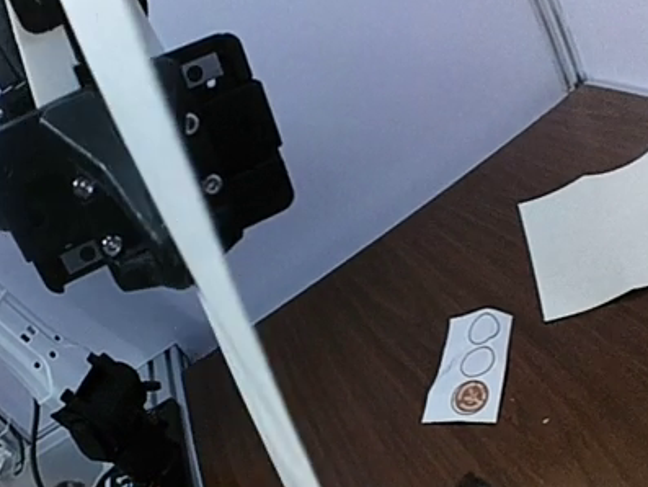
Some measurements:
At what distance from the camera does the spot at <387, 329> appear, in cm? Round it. Looks like 57 centimeters.
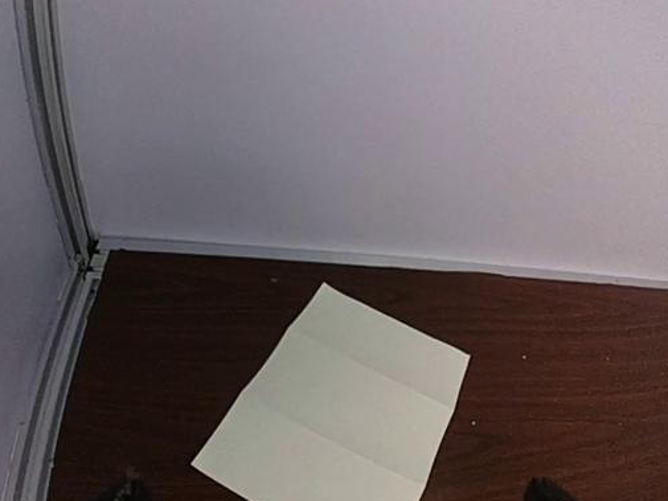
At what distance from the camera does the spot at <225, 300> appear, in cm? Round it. Looks like 47 centimeters.
